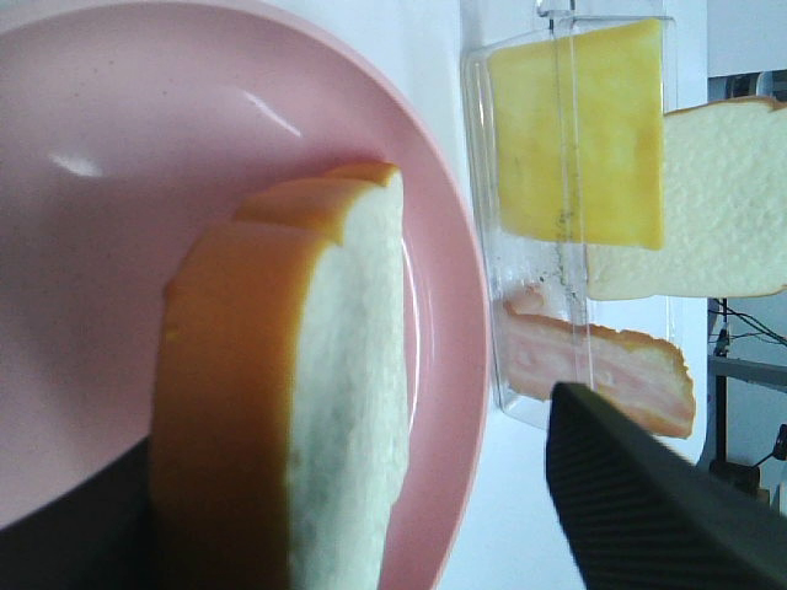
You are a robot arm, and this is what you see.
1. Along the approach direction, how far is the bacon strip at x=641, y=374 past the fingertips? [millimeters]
109
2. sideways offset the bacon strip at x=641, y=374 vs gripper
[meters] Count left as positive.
-0.10
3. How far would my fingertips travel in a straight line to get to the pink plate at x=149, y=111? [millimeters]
95
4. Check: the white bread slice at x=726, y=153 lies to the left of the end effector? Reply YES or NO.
NO
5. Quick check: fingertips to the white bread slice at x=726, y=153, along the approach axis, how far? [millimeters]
200
